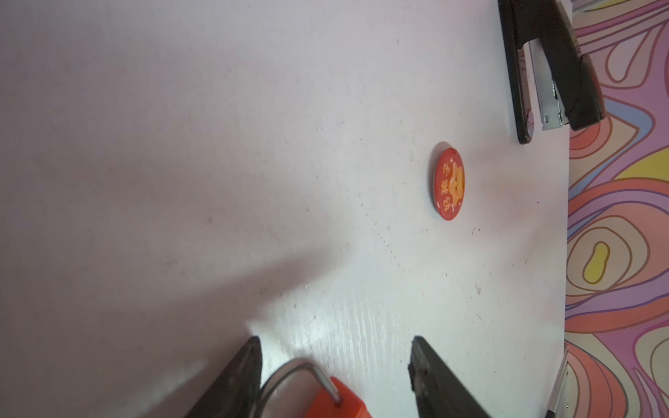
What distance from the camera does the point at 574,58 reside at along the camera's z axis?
23.7cm

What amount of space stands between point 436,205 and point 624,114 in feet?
2.062

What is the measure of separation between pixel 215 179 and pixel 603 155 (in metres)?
0.758

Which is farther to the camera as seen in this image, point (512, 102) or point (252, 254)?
point (512, 102)

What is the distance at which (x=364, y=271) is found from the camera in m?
0.136

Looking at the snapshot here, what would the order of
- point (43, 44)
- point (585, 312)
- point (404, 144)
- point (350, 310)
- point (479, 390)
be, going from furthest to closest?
point (585, 312), point (479, 390), point (404, 144), point (350, 310), point (43, 44)

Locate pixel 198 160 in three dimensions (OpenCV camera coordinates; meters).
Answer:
(-0.044, -0.015, 0.083)

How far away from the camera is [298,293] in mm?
109

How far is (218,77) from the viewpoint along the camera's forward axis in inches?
3.37

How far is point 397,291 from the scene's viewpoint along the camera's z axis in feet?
0.510

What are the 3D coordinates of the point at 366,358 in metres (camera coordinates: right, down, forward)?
(0.018, 0.078, 0.139)

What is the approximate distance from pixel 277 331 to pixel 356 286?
4.6 centimetres

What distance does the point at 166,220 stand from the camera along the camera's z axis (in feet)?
0.255

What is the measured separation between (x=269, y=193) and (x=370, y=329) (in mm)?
92

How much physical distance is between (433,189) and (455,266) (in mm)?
73

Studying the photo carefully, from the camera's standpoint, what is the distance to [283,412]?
106 millimetres

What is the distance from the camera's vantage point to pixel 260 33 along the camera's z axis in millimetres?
95

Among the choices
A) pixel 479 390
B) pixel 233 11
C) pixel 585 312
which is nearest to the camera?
pixel 233 11

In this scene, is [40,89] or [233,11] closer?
[40,89]

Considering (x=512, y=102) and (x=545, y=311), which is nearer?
(x=512, y=102)

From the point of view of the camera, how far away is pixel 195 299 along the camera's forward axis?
3.30 inches

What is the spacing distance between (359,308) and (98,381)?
0.101 metres

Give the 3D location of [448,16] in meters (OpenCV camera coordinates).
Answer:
(0.082, -0.130, 0.182)
